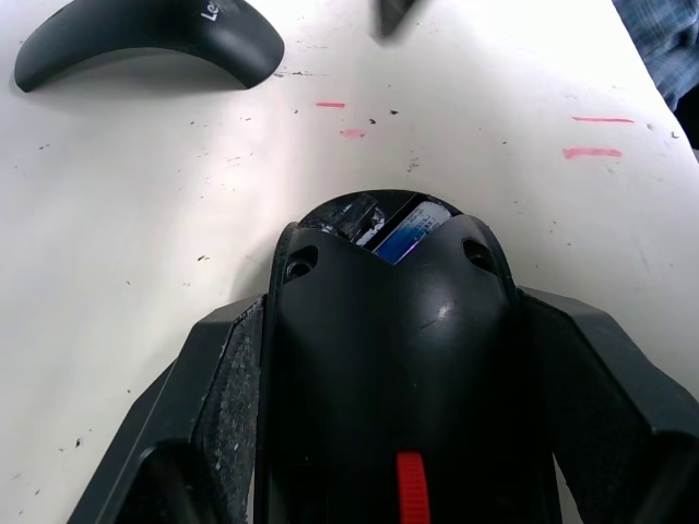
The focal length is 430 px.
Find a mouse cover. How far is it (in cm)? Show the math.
Pixel: (149, 44)
Endpoints: (21, 46), (282, 42)
Span in pixels = √((282 − 21)² + (46 − 42)²) = 261 px
Actual span ≈ 11.3 cm
Distance = focal length × actual span ÷ span in pixels = 430 × 11.3 ÷ 261 = 18.6 cm
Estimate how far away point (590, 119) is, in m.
0.184
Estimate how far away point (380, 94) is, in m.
0.189
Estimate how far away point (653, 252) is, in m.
0.140
